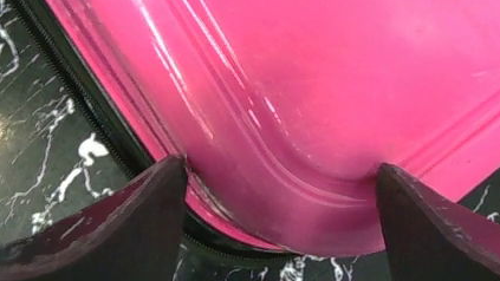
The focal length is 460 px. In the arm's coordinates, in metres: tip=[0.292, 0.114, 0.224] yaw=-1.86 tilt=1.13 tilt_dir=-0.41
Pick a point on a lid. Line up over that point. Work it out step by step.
Lid: at (303, 7)
Spot straight below the gripper: (280, 176)
Error right in the picture ≈ 0.004 m
Error up in the picture ≈ 0.052 m
Picture right, in the arm's axes = (cos(yaw), sin(yaw)) = (cos(-1.86), sin(-1.86)) = (-0.285, -0.958)
Picture up, in the arm's axes = (-sin(yaw), cos(yaw)) = (0.958, -0.285)
Move = error right · picture right + error up · picture up = 0.004 · (-0.285, -0.958) + 0.052 · (0.958, -0.285) = (0.049, -0.019) m
New position = tip + move = (0.292, 0.114) + (0.049, -0.019) = (0.341, 0.095) m
Distance to move = √(0.049² + (-0.019)²) = 0.053 m
Already lined up (within 0.02 m)? 0.053 ≥ 0.02, so no
